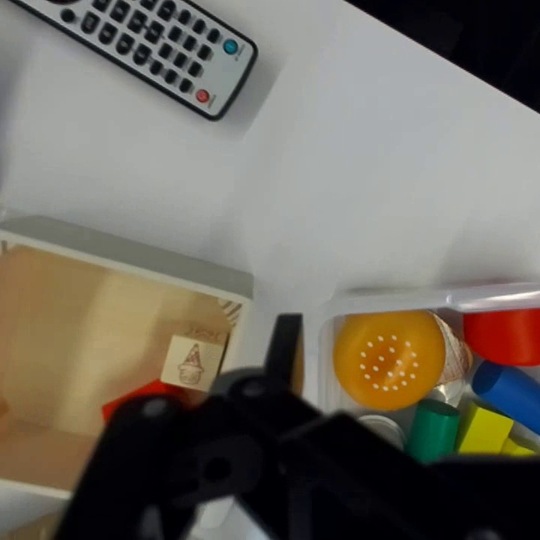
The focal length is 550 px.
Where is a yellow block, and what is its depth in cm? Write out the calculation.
Pixel: (487, 426)
Edge pixels: (460, 425), (503, 444)
Apparent size = sqrt((503 - 460)^2 + (444 - 425)^2) = 47 px
Physical size: about 3.1 cm
Distance from the camera = focal length * physical size / apparent size = 550 * 3.1 / 47 = 36.3 cm
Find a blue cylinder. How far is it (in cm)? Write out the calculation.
Pixel: (510, 391)
Edge pixels: (509, 415), (533, 379)
Apparent size = sqrt((533 - 509)^2 + (415 - 379)^2) = 43 px
Physical size: about 2.8 cm
Distance from the camera = focal length * physical size / apparent size = 550 * 2.8 / 43 = 35.8 cm
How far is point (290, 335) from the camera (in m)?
0.140
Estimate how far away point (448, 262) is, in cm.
36.4
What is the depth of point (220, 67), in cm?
30.4
